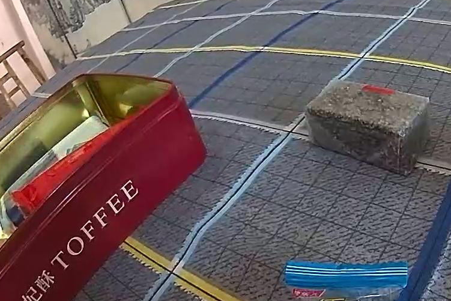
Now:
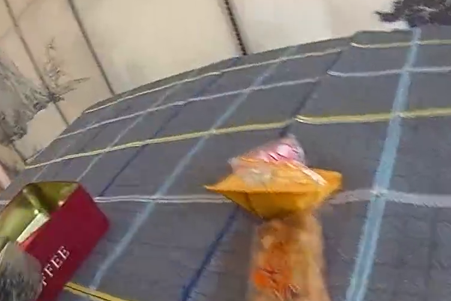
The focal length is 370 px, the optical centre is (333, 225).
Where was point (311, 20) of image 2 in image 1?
out of view
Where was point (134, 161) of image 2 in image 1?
[242, 70]
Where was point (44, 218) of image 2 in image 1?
[98, 126]
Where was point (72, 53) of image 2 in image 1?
out of view
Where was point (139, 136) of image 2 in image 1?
[244, 40]
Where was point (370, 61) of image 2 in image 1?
out of view
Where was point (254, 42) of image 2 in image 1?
out of view
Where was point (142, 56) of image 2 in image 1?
out of view
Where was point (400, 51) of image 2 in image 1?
out of view
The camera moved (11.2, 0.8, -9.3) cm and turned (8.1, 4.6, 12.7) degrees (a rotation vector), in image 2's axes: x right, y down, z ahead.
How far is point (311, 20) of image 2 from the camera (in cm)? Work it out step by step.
In image 1: out of view, so can't triangulate
Depth by eye ~ 67.7 cm
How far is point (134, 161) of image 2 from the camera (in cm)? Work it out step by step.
In image 1: (242, 70)
Lens distortion: too large to triangulate
Depth by eye ~ 39.1 cm
